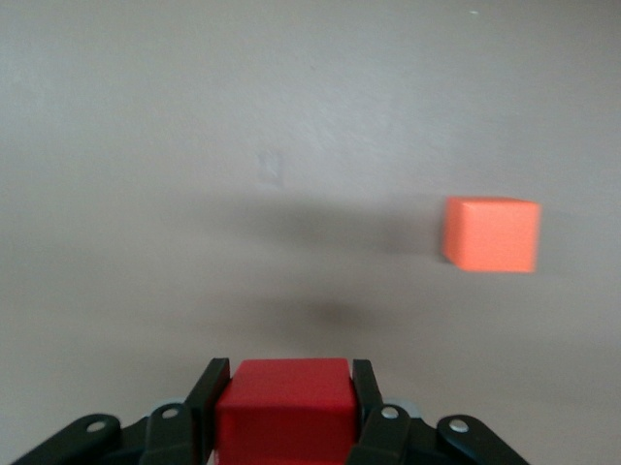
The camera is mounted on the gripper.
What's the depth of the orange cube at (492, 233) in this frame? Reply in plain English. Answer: The distance between the lens and the orange cube at (492, 233) is 26.1 cm.
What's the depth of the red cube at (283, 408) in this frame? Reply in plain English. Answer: The distance between the lens and the red cube at (283, 408) is 12.2 cm.
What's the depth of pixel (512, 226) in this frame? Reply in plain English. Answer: The distance between the lens and pixel (512, 226) is 25.9 cm.
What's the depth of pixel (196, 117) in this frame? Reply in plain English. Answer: The distance between the lens and pixel (196, 117) is 31.1 cm.
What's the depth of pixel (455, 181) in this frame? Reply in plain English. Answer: The distance between the lens and pixel (455, 181) is 30.4 cm.
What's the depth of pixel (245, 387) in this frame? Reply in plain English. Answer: The distance between the lens and pixel (245, 387) is 13.4 cm.
